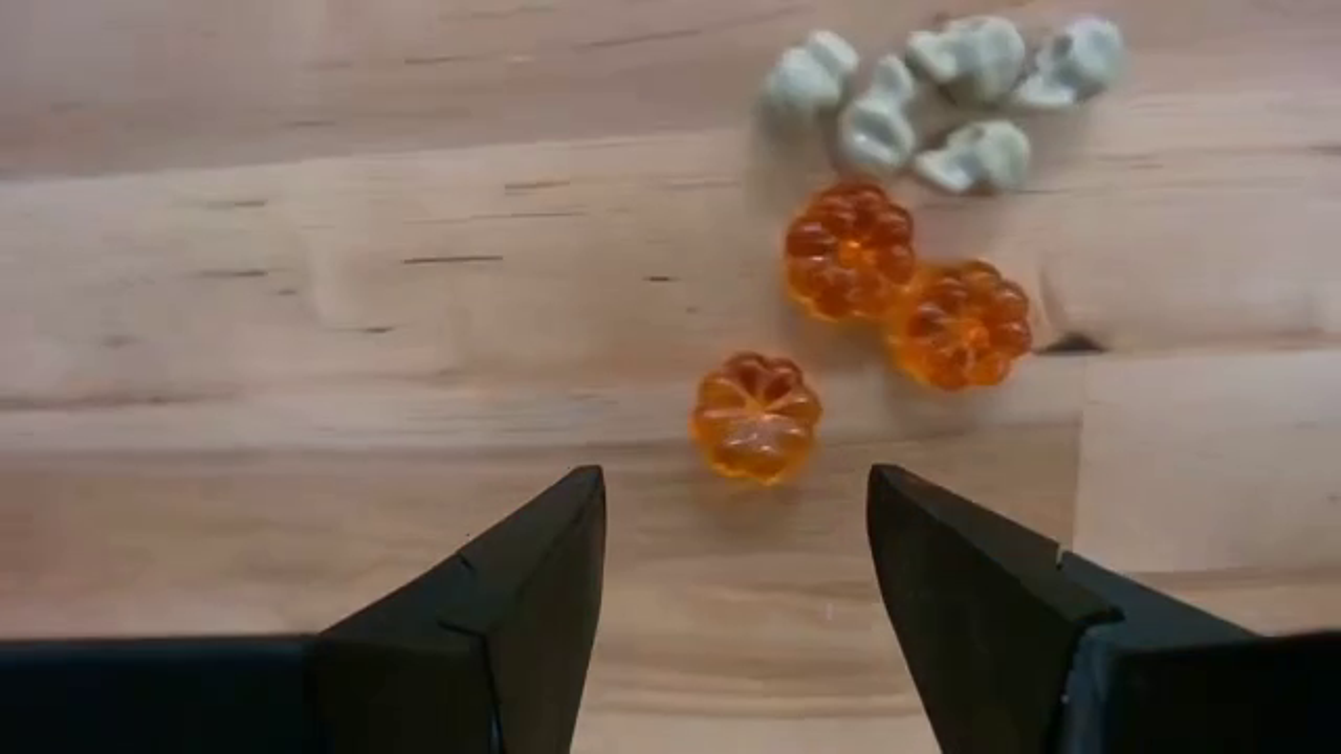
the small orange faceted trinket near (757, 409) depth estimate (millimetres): 121
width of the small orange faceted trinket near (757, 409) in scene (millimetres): 21
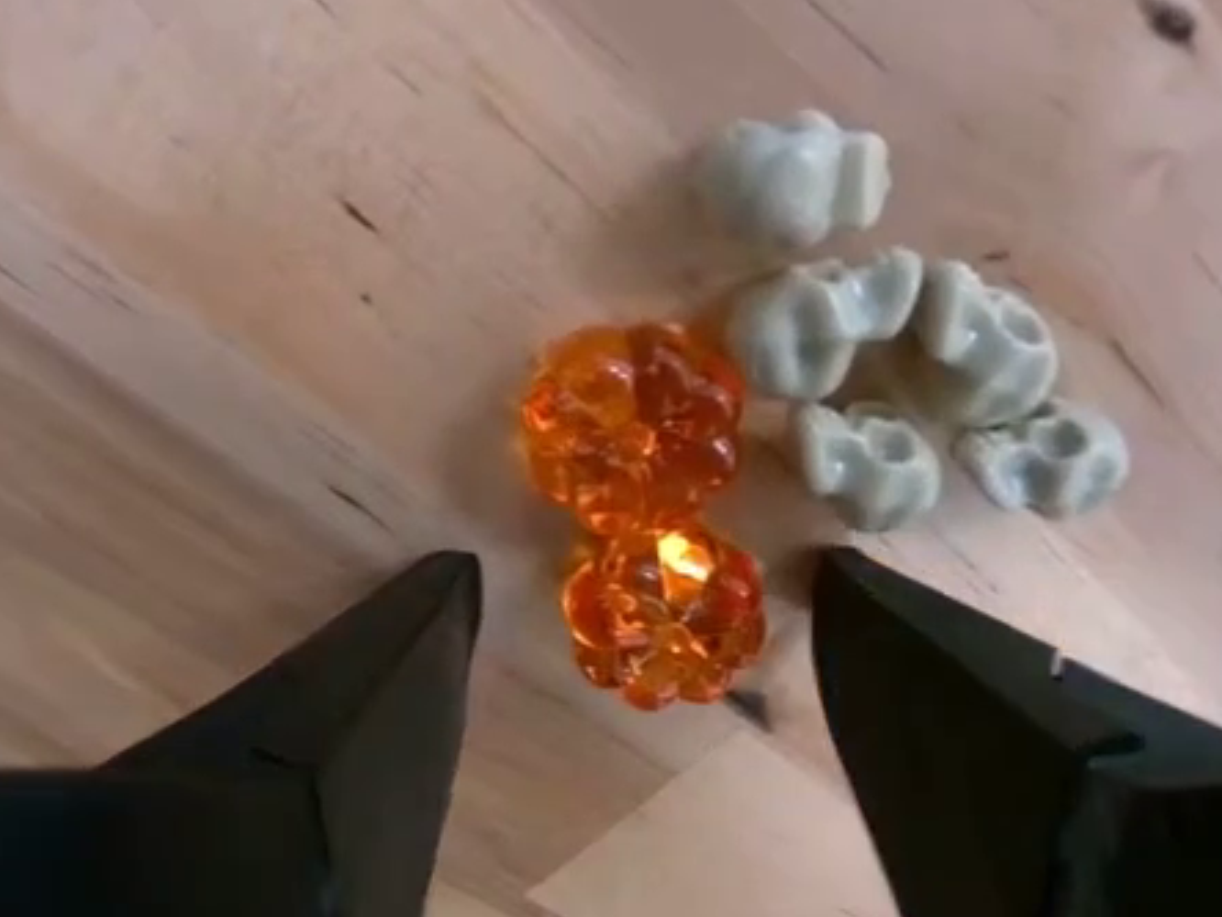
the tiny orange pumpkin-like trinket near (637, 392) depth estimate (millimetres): 88
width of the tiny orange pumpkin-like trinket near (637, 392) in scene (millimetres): 22
